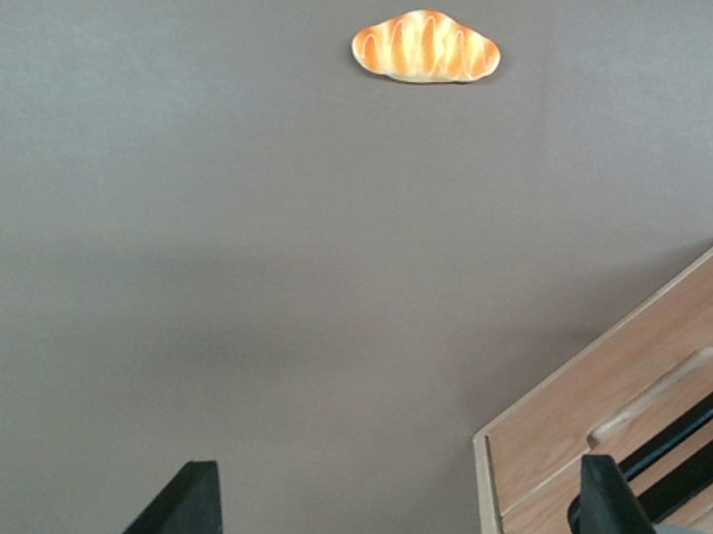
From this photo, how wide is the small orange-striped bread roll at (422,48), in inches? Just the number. 2.5
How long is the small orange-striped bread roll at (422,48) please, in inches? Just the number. 5.1
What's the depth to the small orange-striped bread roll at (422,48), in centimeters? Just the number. 55.3
